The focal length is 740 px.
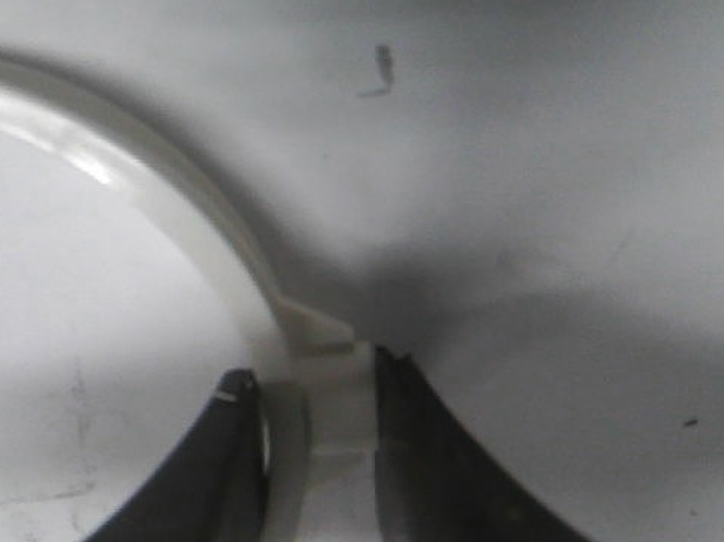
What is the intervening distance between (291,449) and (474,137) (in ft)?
0.195

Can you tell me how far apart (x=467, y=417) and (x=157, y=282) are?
0.062 metres

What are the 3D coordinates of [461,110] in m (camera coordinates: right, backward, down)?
(0.017, -0.124, -0.027)

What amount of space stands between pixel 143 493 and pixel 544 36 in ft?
0.300

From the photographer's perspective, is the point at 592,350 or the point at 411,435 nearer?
the point at 411,435

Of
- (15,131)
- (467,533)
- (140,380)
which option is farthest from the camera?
(140,380)

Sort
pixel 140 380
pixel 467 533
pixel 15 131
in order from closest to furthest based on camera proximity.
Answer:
pixel 467 533
pixel 15 131
pixel 140 380

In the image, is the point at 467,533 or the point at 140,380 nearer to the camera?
the point at 467,533

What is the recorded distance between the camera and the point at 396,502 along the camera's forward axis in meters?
0.099

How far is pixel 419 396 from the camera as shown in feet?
0.335

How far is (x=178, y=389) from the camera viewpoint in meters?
0.133

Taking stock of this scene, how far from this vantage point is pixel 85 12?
11.2 cm

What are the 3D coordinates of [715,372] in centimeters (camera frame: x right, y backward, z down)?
(6.5, -14.4, 1.8)

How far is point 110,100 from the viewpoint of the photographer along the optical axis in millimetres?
117

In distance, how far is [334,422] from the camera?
0.118 meters

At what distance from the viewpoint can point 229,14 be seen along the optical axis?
0.115 m

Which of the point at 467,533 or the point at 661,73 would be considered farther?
the point at 661,73

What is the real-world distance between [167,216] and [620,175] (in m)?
0.077

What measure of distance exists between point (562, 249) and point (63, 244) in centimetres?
8.6

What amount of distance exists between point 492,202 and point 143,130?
60 mm

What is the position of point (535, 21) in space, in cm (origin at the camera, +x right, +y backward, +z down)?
(2.8, -12.1, -4.0)

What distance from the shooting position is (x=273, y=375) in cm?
11.8

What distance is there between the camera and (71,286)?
0.412 ft
